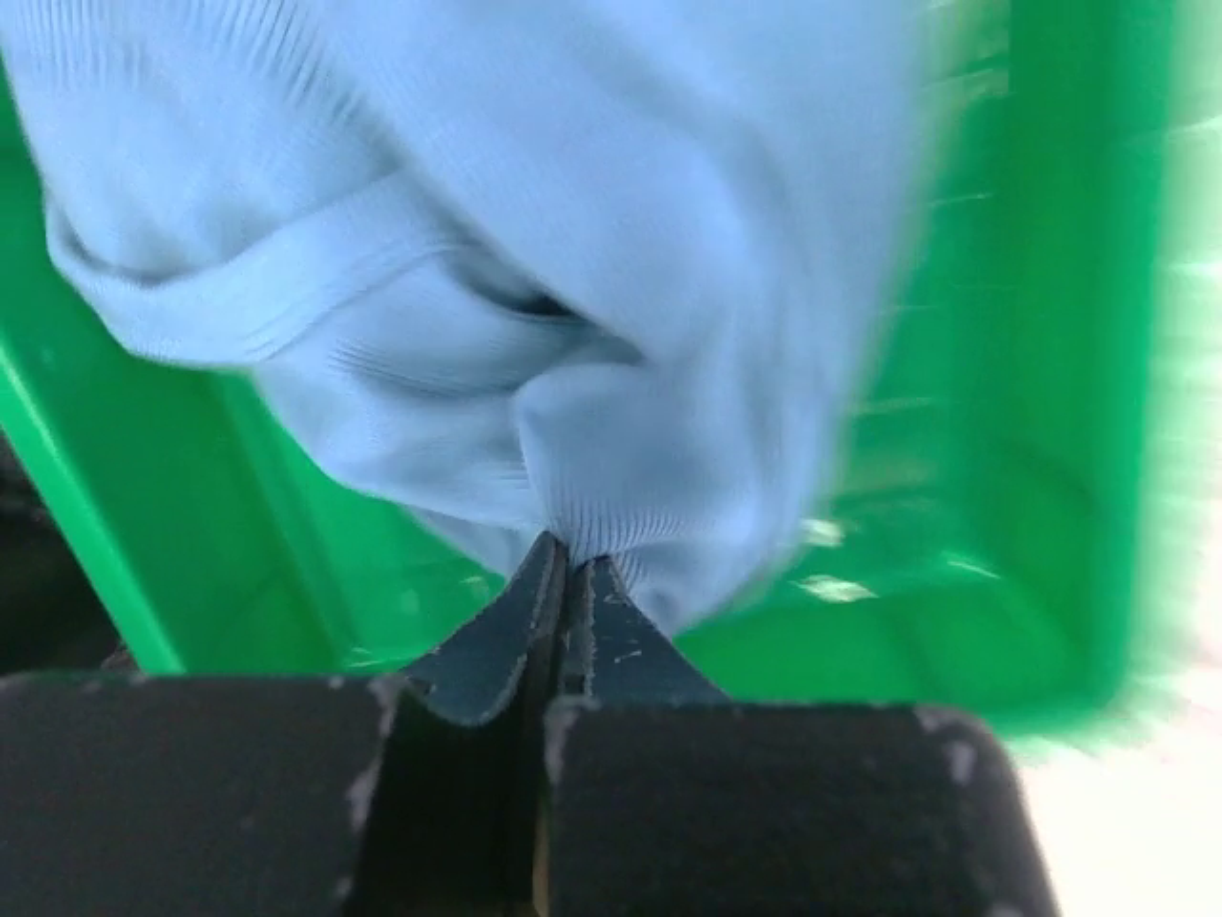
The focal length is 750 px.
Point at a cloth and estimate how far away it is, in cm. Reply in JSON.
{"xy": [545, 262], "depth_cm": 14.5}
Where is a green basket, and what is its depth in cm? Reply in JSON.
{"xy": [965, 577], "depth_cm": 22.8}
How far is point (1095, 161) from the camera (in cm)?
15.3
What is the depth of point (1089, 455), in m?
0.175
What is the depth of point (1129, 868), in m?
0.287
